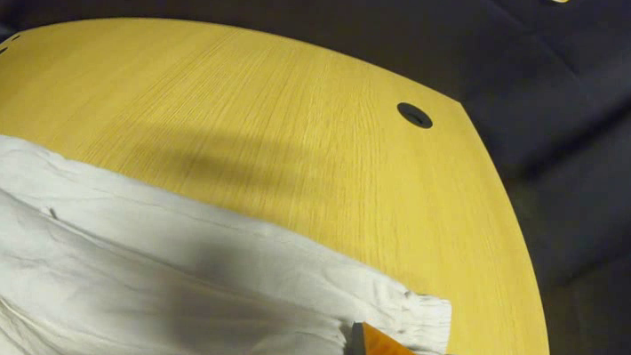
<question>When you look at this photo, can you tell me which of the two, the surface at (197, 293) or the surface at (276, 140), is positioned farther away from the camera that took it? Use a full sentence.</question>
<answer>Checking the surface at (197, 293) against the surface at (276, 140), the farther from the camera turns out to be the surface at (276, 140).</answer>
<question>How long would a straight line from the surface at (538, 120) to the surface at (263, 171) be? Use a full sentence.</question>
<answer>The straight-line distance between the surface at (538, 120) and the surface at (263, 171) is 0.573 metres.</answer>
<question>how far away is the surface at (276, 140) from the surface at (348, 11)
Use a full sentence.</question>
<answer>The vector from the surface at (348, 11) to the surface at (276, 140) has a length of 0.275 metres.</answer>
